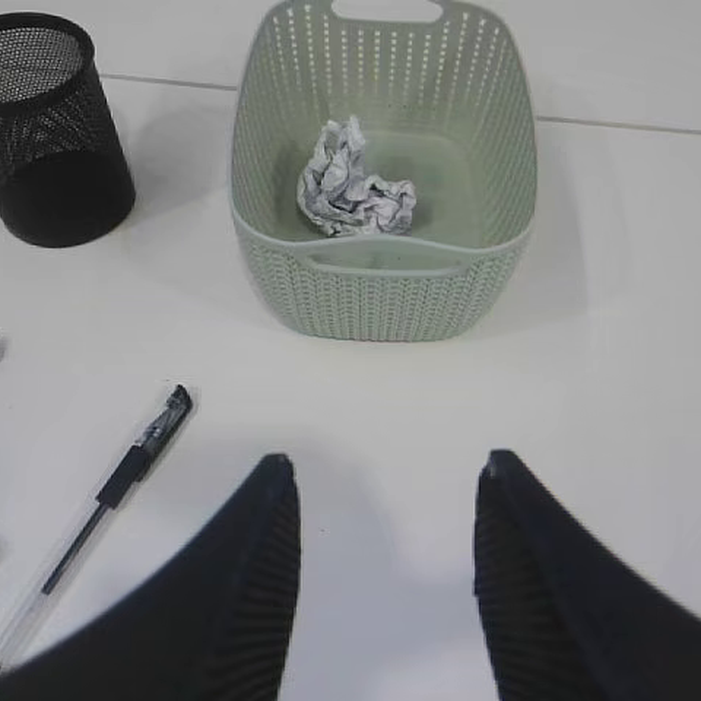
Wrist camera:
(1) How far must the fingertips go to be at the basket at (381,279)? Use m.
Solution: 0.216
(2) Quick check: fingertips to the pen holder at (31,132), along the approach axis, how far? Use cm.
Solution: 27.7
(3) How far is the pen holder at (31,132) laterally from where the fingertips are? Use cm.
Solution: left by 17.3
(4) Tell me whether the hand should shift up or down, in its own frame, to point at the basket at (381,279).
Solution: down
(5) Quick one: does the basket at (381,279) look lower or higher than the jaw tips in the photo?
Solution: higher
